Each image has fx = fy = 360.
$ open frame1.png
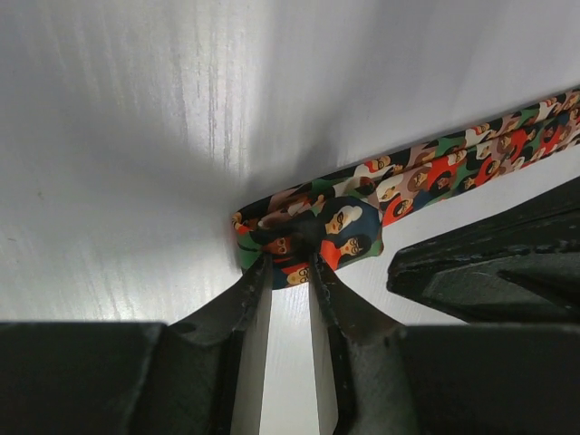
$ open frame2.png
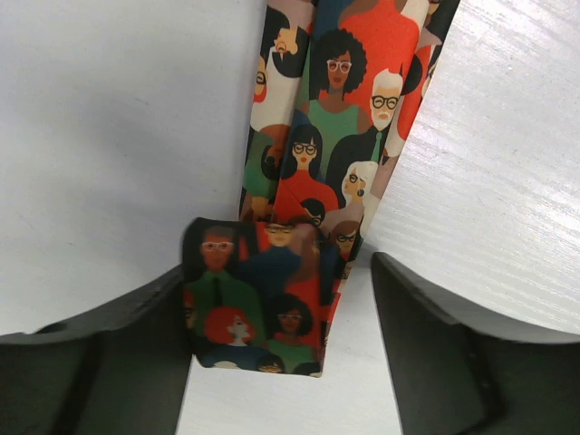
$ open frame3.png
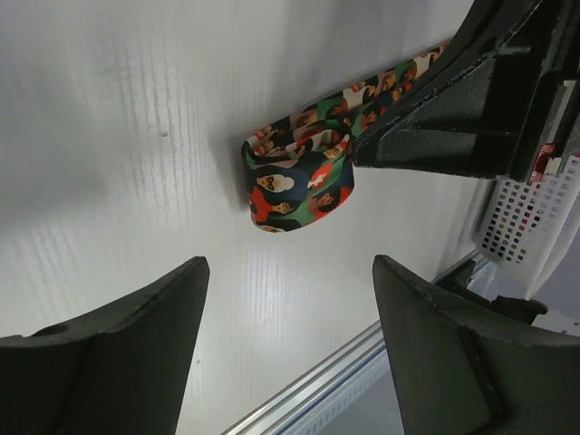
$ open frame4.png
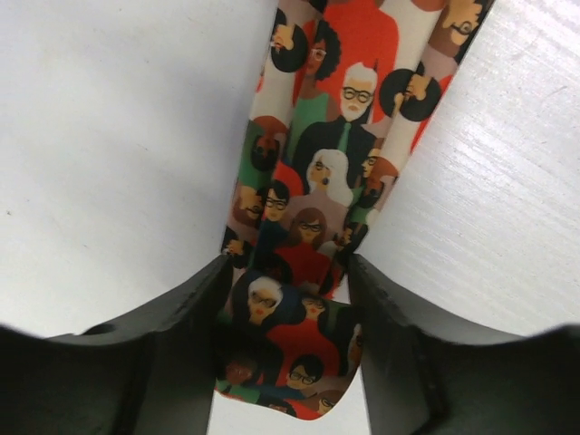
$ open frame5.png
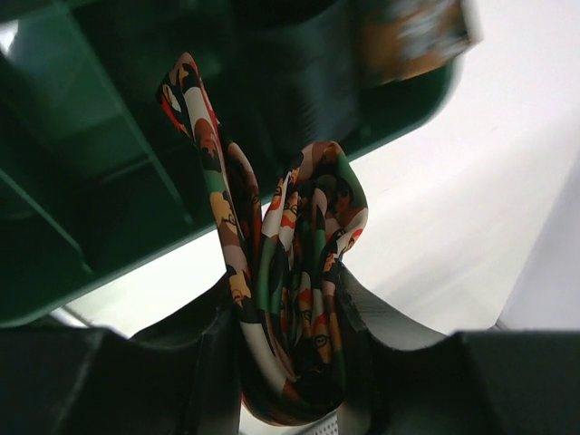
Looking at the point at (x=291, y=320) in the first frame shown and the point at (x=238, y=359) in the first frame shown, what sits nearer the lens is the point at (x=238, y=359) in the first frame shown.
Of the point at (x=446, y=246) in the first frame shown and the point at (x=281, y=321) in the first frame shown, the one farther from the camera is the point at (x=281, y=321) in the first frame shown.
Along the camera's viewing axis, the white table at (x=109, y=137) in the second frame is 134 millimetres out.
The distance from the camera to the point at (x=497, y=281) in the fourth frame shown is 144 millimetres.
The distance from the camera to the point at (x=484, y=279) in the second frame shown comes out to 159 millimetres.
